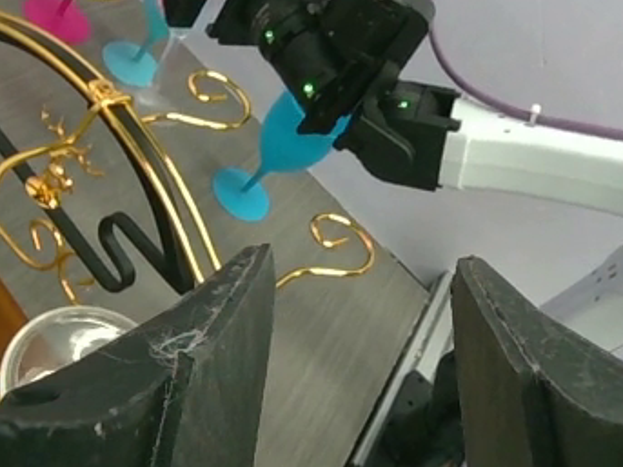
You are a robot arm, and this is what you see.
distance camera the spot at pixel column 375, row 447 The spot at pixel column 375, row 447 sits about 74.0 cm away.
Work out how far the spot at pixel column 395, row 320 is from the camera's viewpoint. I'd say 88.2 cm.
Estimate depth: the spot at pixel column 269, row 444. It's roughly 67.6 cm from the lens.
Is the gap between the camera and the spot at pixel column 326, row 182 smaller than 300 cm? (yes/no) yes
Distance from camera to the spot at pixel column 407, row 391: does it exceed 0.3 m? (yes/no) yes
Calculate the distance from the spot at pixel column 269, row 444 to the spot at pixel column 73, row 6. About 54.3 cm apart.
